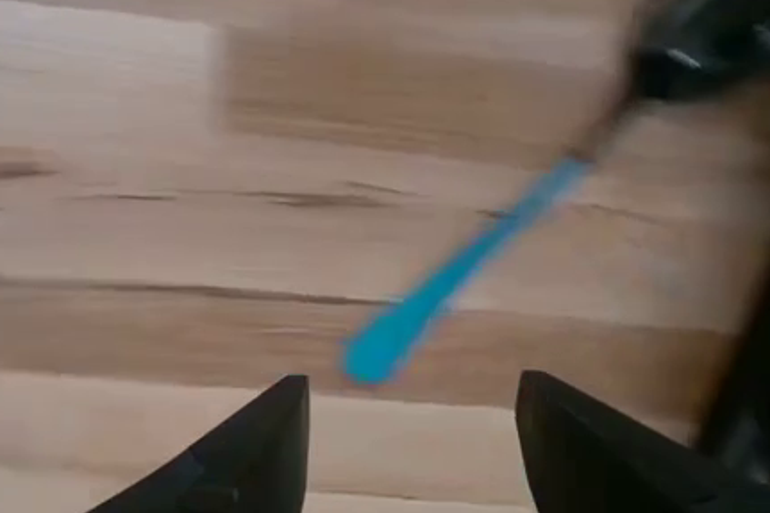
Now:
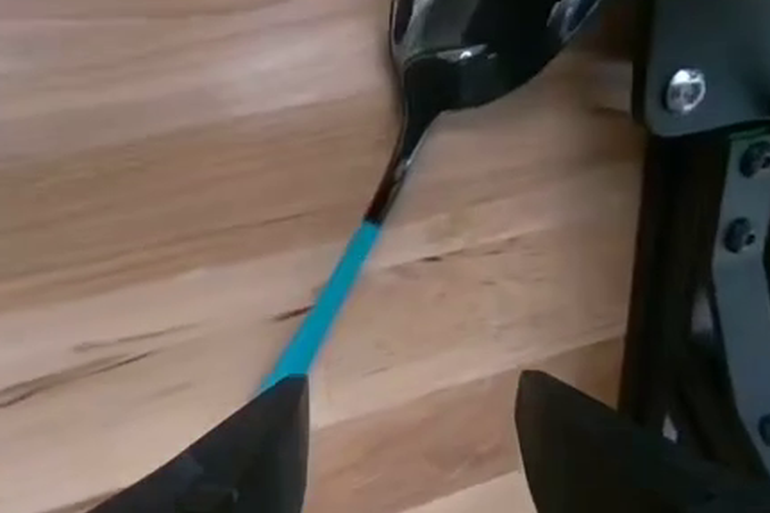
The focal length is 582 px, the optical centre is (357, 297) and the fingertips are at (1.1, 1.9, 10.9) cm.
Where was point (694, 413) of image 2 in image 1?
out of view
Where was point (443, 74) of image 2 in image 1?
[665, 71]
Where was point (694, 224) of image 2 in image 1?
out of view
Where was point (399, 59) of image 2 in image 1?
[643, 49]
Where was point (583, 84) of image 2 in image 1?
out of view
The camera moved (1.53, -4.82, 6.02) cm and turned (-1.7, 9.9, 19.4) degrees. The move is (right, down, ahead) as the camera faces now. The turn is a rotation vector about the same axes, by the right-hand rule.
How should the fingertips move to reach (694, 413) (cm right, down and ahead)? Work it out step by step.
Match in image 1: out of view, so can't triangulate
Depth ≈ 17.3 cm
Right of the camera = (x − centre x) × depth / focal length = (694 − 357) × 17.3 / 582 = 10.0 cm
Down from the camera = (y − centre y) × depth / focal length = (413 − 297) × 17.3 / 582 = 3.4 cm
Offset = (right, down, depth) − fingertips = (10.0, 3.4, 17.3) − (1.1, 1.9, 10.9) = (8.9, 1.5, 6.4) cm
Between the fingers? no
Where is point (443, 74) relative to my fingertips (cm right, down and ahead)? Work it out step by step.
Match in image 1: (665, 71)
Lens distortion: small
With the camera's turn undone = (665, 71) rotated by (1.7, -9.9, -19.4) degrees = (463, -4)
Disparity in y = -4 − 74 = -78 px
Pixels from centre = -4 − 297 = -301 px
Depth = (focal length × move down − pixels from centre × move ahead) / disparity = (582 × (-4.82) − (-301) × 6.02) / (-78) = (-2805.24 − (-1812.02)) / (-78) = -993.22 / (-78) = 12.7 cm
Right of the camera = (x − centre x) × depth / focal length = (443 − 357) × 12.7 / 582 = 1.9 cm
Down from the camera = (y − centre y) × depth / focal length = (74 − 297) × 12.7 / 582 = -4.9 cm
Offset = (right, down, depth) − fingertips = (1.9, -4.9, 12.7) − (1.1, 1.9, 10.9) = (0.8, -6.8, 1.8) cm
Between the fingers? no
